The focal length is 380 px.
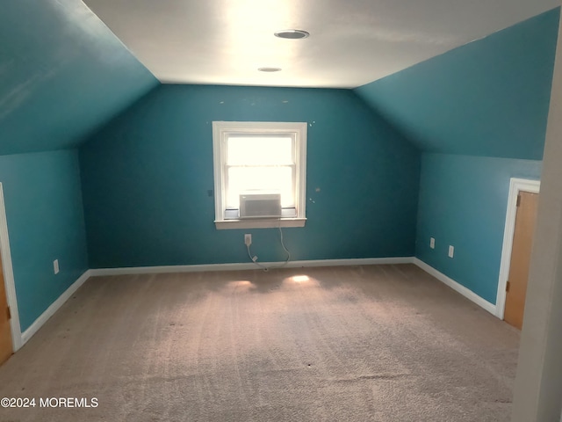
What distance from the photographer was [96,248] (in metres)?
4.11

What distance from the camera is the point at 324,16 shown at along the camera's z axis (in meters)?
1.65

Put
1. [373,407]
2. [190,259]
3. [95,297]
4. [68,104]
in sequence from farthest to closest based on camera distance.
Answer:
[190,259] → [95,297] → [68,104] → [373,407]

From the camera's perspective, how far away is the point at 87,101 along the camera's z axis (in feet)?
9.16

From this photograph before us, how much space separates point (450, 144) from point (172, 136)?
278 cm

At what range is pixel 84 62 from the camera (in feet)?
6.99

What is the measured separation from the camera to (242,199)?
413 centimetres

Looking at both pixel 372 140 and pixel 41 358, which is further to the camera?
pixel 372 140

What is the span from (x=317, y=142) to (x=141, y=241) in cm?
220

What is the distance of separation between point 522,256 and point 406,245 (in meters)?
1.67

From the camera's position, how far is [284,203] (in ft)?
14.4

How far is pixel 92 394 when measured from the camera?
223 centimetres

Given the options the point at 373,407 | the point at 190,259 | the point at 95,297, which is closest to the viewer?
the point at 373,407

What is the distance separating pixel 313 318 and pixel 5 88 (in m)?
2.58

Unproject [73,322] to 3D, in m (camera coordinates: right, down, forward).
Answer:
(-1.70, 0.91, 3.12)

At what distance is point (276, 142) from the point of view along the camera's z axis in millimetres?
4211

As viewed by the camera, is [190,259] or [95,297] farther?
[190,259]

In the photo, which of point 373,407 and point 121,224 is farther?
point 121,224

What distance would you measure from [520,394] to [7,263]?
3012 mm

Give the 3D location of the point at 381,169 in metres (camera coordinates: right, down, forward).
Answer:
(1.16, -0.48, 4.38)

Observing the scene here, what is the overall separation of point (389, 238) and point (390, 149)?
3.47ft

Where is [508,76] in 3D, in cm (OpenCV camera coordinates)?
(127, -74, 212)

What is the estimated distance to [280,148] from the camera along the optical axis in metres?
4.24
